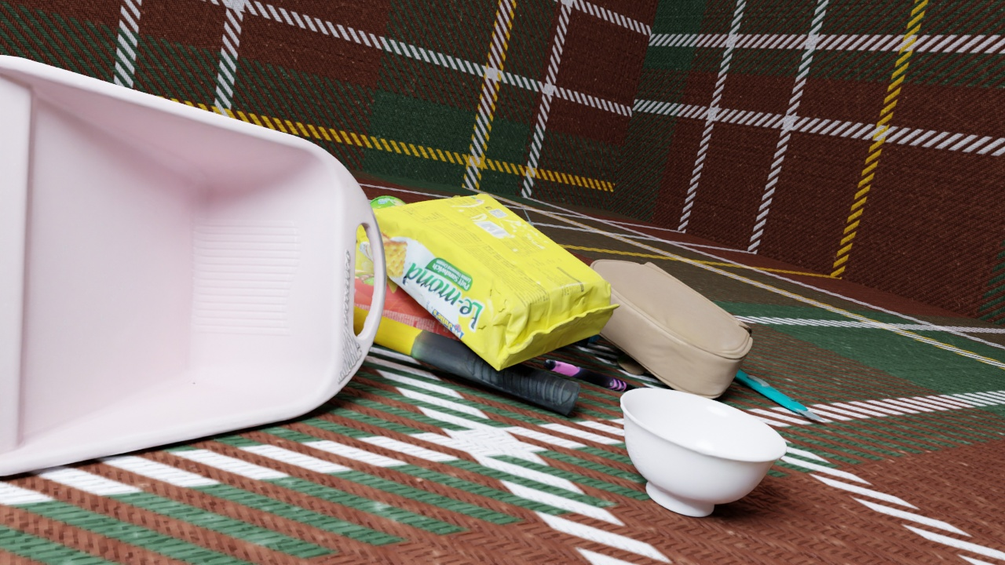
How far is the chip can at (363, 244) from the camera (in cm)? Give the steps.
Opposite edges: (394, 196), (356, 277)
Actual size across the line of sight: about 10.8 cm
Size in pixels = sqrt((394 - 356)^2 + (277 - 196)^2) = 89 px
Focal length: about 720 px
Depth = focal length * actual size / size in pixels = 720 * 10.8 / 89 = 87.4 cm
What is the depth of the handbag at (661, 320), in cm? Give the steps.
Opposite edges: (590, 266), (740, 366)
Actual size across the line of sight: about 20.9 cm
Size in pixels = sqrt((740 - 590)^2 + (366 - 266)^2) = 180 px
Depth = focal length * actual size / size in pixels = 720 * 20.9 / 180 = 83.6 cm
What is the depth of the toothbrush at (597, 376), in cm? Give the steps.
Opposite edges: (544, 362), (633, 388)
Actual size across the line of sight: about 8.8 cm
Size in pixels = sqrt((633 - 544)^2 + (388 - 362)^2) = 93 px
Depth = focal length * actual size / size in pixels = 720 * 8.8 / 93 = 68.1 cm
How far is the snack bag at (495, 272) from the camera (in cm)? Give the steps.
Opposite edges: (400, 204), (571, 343)
Actual size across the line of sight: about 21.4 cm
Size in pixels = sqrt((571 - 400)^2 + (343 - 204)^2) = 220 px
Depth = focal length * actual size / size in pixels = 720 * 21.4 / 220 = 70.0 cm
